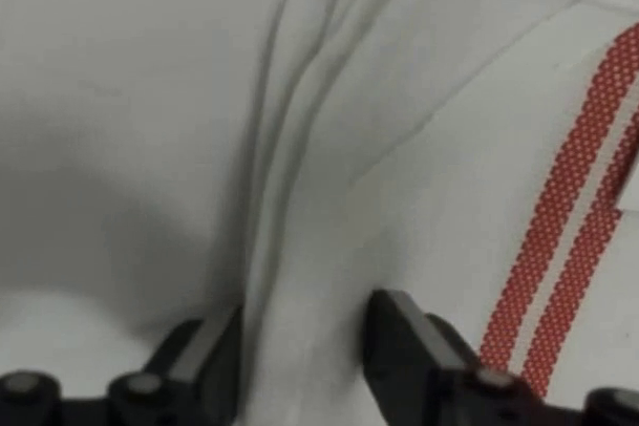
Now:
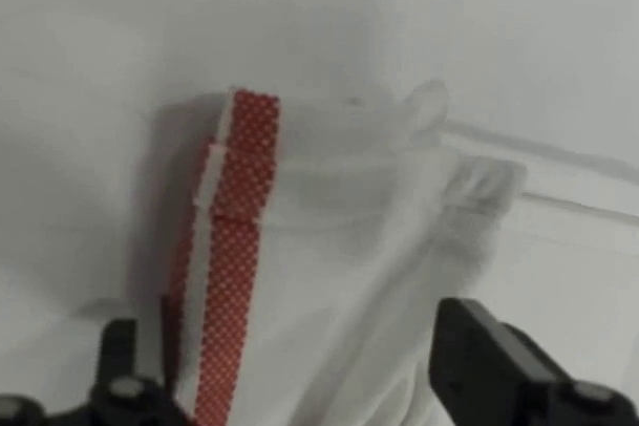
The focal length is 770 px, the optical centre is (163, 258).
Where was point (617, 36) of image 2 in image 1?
out of view
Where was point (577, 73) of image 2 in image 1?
out of view
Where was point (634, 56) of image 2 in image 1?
out of view
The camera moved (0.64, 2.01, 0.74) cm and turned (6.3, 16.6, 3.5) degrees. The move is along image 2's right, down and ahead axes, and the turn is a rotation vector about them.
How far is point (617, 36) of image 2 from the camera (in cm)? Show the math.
Match in image 1: out of view, so can't triangulate
Depth ~ 26.0 cm
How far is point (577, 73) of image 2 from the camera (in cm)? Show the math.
Match in image 1: out of view, so can't triangulate
Depth ~ 25.2 cm
